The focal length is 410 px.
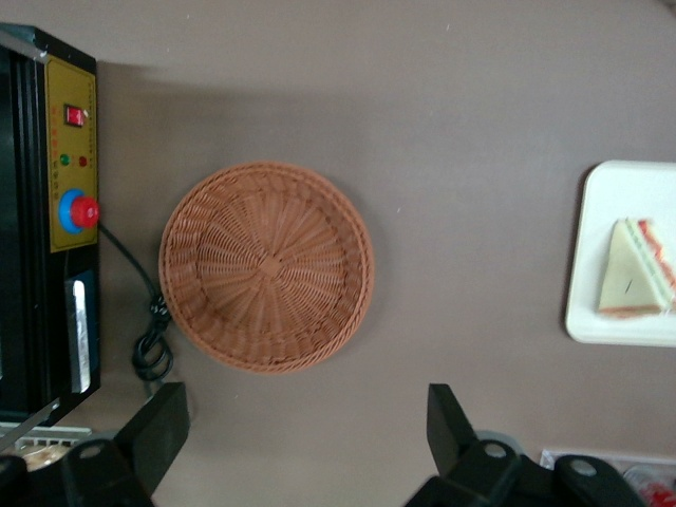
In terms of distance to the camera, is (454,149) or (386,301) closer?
(454,149)

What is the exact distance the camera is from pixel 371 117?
0.572 metres

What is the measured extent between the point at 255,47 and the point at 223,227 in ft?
0.828

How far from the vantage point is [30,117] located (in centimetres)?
44.8

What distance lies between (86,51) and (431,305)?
0.607m

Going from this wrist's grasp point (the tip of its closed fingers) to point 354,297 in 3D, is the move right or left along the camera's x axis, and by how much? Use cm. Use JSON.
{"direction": "right", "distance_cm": 3.1}

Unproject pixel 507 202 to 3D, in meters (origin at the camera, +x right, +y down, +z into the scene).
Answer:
(0.240, -0.082, 0.589)

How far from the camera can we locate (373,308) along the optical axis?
61.8 cm

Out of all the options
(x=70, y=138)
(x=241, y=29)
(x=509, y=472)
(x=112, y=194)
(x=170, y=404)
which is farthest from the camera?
(x=112, y=194)

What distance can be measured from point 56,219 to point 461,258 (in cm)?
53.5

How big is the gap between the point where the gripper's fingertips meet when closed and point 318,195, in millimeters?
413

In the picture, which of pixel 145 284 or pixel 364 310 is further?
pixel 145 284

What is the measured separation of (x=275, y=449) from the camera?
659 millimetres

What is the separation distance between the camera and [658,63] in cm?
55.6

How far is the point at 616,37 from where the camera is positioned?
551 mm

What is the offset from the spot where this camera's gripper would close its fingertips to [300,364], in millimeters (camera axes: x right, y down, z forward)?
(-45, 97, 413)

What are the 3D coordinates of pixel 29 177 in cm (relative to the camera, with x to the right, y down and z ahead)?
(-35.1, -9.1, 45.8)

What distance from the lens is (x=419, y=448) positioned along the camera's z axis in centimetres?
65.6

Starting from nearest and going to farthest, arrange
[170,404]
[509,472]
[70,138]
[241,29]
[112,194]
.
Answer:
1. [509,472]
2. [170,404]
3. [70,138]
4. [241,29]
5. [112,194]

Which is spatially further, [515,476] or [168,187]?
[168,187]

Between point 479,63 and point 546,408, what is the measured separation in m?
0.527

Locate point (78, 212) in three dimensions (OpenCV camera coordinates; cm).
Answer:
(-33.2, -5.8, 51.5)

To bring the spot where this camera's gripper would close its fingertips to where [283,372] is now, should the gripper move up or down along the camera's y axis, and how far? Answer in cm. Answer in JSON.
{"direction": "down", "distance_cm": 10.7}

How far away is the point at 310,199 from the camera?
56.9 cm

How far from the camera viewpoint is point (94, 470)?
0.319 ft

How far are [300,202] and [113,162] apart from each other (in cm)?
27.7

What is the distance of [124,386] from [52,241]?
0.882 feet
